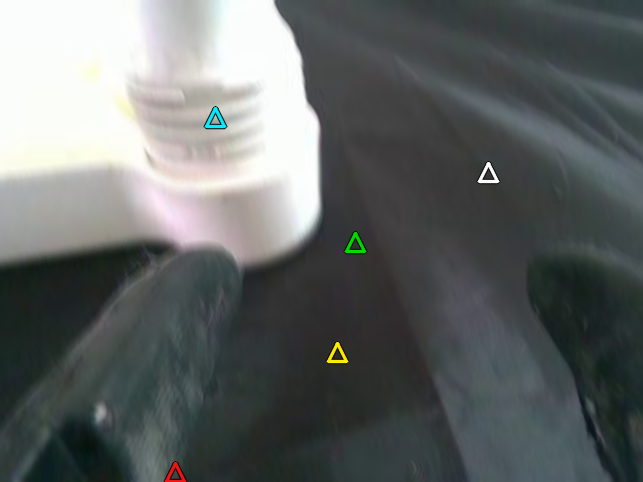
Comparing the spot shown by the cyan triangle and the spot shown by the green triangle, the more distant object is the spot shown by the green triangle.
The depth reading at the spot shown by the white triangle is 21 cm.
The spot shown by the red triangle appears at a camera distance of 7 cm.
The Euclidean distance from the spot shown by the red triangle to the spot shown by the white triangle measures 18 cm.
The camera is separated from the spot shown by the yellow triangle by 15 cm.
